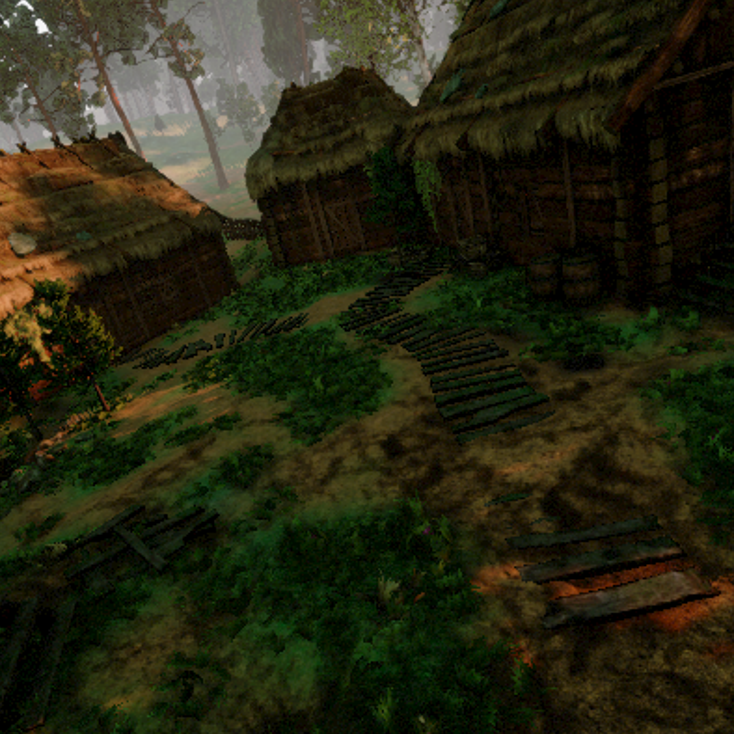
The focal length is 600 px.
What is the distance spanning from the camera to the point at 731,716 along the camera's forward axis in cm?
405

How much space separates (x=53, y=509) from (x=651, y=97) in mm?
12662

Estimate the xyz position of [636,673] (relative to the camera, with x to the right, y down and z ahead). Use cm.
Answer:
(203, 234, 450)

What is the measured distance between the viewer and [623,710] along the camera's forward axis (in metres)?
4.25

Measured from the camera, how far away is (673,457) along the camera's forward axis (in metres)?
6.69

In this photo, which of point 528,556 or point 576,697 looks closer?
point 576,697

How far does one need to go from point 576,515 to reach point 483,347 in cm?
571

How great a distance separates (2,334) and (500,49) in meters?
15.0

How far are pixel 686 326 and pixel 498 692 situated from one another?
25.7ft

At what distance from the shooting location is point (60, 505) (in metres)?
10.5

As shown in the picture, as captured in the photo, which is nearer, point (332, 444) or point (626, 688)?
point (626, 688)

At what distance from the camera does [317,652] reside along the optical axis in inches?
204

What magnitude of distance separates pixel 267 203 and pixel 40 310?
31.7 feet

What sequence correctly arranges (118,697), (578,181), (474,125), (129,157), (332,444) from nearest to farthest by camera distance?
(118,697), (332,444), (578,181), (474,125), (129,157)

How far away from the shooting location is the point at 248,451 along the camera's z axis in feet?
32.3

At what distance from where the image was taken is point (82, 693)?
17.5 feet

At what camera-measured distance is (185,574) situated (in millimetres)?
6923

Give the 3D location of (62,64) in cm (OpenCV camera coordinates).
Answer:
(-3158, -3104, 6201)

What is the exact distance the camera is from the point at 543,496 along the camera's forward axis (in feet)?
22.0

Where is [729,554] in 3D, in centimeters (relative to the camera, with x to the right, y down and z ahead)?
(319, 167, 536)

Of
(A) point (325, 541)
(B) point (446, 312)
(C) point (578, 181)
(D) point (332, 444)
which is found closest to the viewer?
(A) point (325, 541)

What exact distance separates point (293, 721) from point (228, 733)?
595 mm

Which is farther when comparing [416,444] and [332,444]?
[332,444]
